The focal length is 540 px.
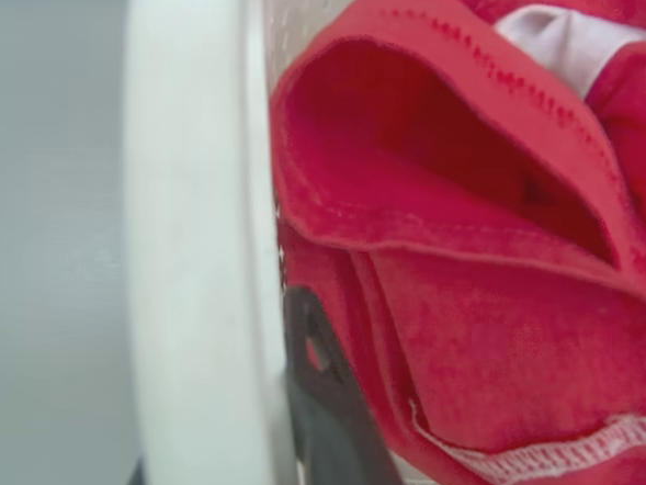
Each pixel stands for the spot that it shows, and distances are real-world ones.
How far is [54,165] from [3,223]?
32 mm

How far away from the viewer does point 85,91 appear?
8.36 inches

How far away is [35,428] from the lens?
202 mm

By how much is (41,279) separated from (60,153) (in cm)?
5.3

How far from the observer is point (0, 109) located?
0.676 ft

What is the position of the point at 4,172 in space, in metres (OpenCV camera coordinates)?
(-0.130, -0.029, 0.206)

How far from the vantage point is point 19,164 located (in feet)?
0.681

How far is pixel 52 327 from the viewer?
8.14 inches

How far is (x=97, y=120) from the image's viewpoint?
213 millimetres

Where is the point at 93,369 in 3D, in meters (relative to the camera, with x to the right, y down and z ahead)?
(-0.095, 0.052, 0.209)

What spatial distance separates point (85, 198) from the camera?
0.697 ft

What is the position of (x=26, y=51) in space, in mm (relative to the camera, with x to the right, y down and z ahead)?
(-120, -78, 208)

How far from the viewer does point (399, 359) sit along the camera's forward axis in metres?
0.126

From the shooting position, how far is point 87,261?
212mm
